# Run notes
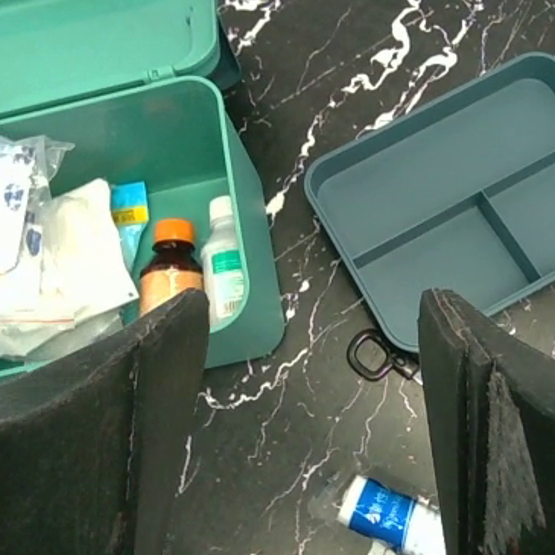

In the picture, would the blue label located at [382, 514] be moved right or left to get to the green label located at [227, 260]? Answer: left
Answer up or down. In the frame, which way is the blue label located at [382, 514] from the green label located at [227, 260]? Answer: down
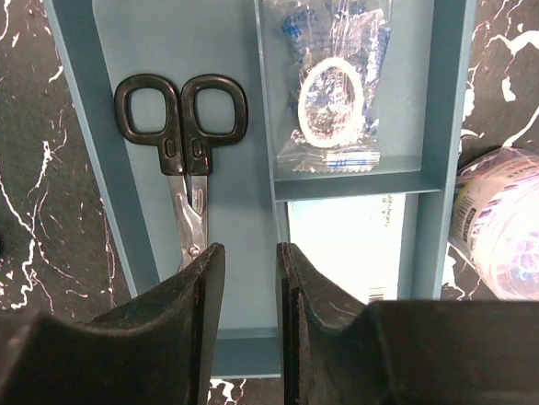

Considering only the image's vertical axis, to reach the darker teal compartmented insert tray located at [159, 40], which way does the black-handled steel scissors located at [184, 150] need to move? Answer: up
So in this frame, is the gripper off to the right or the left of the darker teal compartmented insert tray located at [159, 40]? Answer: right
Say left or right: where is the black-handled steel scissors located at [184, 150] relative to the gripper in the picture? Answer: left
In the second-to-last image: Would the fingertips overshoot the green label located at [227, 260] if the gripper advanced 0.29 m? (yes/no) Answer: yes
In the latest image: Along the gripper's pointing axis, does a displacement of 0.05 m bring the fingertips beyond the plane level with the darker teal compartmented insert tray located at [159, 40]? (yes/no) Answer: no
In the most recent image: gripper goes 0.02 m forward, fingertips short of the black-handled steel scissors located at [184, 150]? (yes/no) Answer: yes
